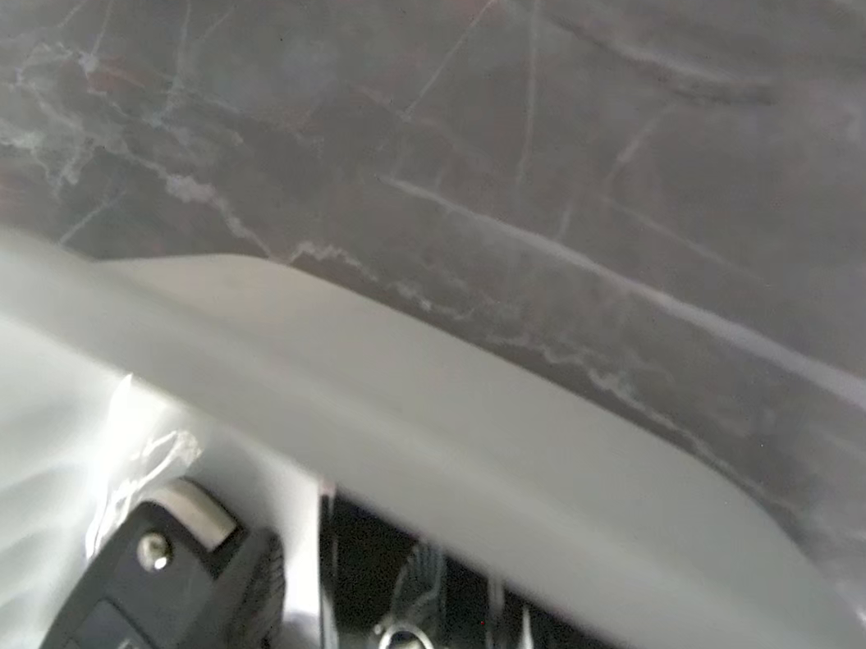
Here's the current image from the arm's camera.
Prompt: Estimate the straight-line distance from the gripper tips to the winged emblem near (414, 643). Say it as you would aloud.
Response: thirteen millimetres

